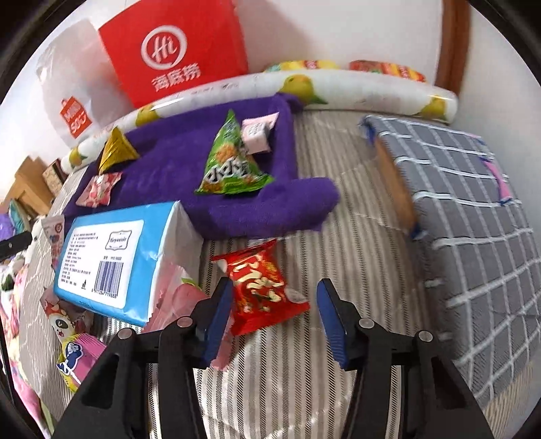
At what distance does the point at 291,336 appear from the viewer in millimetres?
135

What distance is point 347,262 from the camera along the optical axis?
0.523ft

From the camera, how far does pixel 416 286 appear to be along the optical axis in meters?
0.139

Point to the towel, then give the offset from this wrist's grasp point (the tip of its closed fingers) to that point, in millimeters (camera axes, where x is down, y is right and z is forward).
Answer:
[256, 202], offset (-57, -15, 24)

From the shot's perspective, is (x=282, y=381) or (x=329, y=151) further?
(x=329, y=151)

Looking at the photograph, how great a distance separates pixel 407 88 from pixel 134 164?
0.455m

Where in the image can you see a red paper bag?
(176,50)

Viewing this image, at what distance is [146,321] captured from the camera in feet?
0.303

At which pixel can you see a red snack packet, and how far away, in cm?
[262,290], 13.2 cm

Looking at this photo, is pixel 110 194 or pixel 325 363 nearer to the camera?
pixel 325 363

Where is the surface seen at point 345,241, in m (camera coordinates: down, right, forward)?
(0.010, 0.059, 0.169)

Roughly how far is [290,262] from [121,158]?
30.5 centimetres

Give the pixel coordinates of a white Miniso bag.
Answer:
[70, 94]

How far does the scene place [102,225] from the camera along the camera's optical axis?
0.428ft

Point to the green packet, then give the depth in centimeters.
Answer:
(230, 162), 16.9 centimeters

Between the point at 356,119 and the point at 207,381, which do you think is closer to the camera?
the point at 207,381

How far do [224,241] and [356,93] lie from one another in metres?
0.277

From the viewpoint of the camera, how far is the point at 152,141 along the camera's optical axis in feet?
0.934

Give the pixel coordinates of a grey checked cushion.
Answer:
(473,216)

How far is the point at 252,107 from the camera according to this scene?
25.7 cm

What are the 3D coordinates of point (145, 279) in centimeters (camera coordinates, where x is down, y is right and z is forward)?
(3.0, -7.7, 10.4)

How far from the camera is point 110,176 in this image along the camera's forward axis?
237 mm

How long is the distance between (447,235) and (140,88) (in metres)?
0.481
